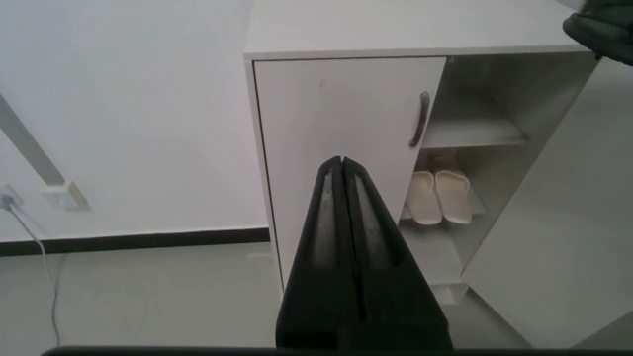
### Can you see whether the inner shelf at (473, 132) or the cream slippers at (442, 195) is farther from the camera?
The cream slippers.

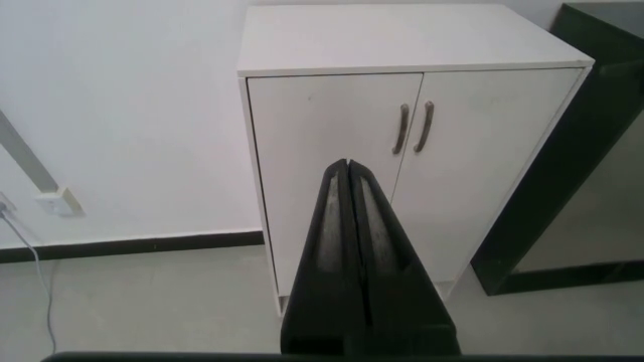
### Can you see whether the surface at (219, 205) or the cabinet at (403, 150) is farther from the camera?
The surface at (219, 205).

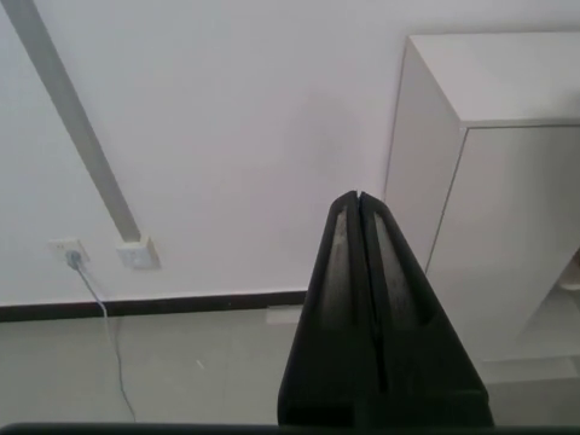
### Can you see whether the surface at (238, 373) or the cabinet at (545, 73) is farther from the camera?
The surface at (238, 373).

